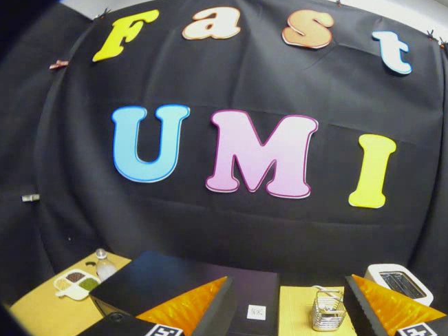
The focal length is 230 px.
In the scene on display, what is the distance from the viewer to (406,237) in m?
0.642

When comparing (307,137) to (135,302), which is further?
(307,137)

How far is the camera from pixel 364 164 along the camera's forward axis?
67.0cm

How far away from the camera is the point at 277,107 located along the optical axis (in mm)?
714

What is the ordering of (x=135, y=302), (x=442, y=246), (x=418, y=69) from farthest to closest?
1. (x=418, y=69)
2. (x=442, y=246)
3. (x=135, y=302)

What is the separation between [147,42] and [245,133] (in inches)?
25.40

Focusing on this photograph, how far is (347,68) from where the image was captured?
0.673 m

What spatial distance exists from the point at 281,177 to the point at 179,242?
457 mm

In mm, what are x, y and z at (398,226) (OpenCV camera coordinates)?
(662, 258, 649)

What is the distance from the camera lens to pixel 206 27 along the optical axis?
0.737m

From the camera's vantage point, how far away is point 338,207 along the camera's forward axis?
2.251 ft

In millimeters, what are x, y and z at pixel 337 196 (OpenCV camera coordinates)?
(381, 106, 687)

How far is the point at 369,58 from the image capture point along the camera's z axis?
657 mm

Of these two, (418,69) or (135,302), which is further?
(418,69)

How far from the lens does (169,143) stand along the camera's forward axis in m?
0.771

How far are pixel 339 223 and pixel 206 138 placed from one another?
573mm

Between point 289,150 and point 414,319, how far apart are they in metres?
0.692

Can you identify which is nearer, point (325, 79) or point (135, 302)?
point (135, 302)

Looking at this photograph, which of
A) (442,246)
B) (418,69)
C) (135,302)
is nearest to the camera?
(135,302)

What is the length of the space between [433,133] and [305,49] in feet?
2.155

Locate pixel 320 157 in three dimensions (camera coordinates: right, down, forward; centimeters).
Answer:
(31.4, -4.5, 69.5)

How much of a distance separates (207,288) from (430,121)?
1.026m

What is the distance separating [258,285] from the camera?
1.179 feet
